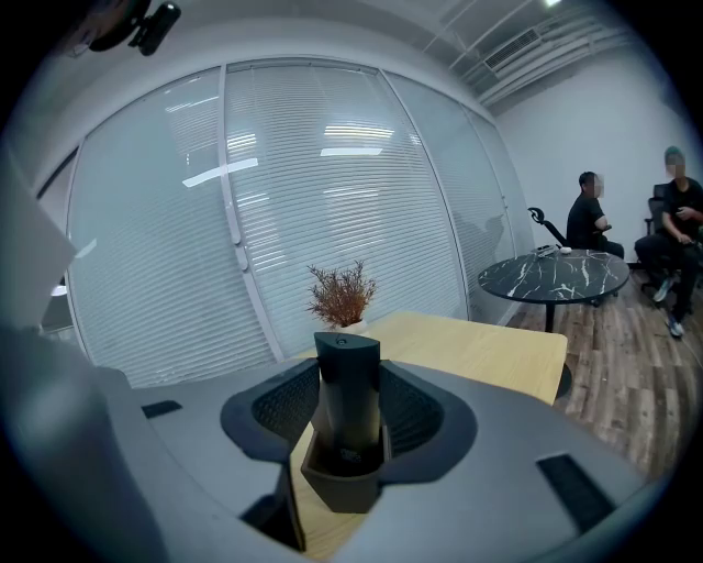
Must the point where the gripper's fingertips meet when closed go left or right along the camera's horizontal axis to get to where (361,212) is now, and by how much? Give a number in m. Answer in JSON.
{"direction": "right", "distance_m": 0.052}

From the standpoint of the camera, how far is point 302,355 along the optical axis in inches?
22.42

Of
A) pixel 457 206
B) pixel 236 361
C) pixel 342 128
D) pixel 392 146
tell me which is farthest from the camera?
pixel 457 206

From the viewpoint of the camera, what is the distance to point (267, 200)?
1.859 ft

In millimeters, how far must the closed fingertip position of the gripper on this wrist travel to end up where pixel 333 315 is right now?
386

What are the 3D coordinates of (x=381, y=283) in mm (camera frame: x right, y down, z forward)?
(133, 16, 727)

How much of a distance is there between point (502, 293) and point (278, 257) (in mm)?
887

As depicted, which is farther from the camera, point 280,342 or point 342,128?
point 342,128

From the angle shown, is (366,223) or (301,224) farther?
(366,223)

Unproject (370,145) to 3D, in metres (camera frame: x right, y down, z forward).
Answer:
(0.098, -0.694, 0.722)

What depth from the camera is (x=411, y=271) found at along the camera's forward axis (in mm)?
787

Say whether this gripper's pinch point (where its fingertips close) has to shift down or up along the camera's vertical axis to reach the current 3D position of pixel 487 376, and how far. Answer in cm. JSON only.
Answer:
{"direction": "down", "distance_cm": 12.4}

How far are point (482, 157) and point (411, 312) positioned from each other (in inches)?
68.55

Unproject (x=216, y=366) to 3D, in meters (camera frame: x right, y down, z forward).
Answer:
(-0.523, 0.338, 0.495)

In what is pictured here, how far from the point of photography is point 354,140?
69.2cm

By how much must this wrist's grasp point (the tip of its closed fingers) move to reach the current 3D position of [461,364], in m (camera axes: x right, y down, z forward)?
(0.236, 0.124, 0.180)

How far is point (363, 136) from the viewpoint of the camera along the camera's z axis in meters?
0.708

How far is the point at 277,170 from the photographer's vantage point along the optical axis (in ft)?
1.893

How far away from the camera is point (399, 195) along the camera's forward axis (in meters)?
0.769

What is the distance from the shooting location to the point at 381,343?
1.599 ft

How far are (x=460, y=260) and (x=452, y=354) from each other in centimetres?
78.6

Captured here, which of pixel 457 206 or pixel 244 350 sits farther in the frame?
pixel 457 206

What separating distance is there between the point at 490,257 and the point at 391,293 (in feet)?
3.215

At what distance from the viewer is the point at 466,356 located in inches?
11.89

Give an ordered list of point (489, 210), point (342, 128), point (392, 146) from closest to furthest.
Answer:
point (342, 128)
point (392, 146)
point (489, 210)

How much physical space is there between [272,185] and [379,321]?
702 mm

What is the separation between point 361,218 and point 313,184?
251mm
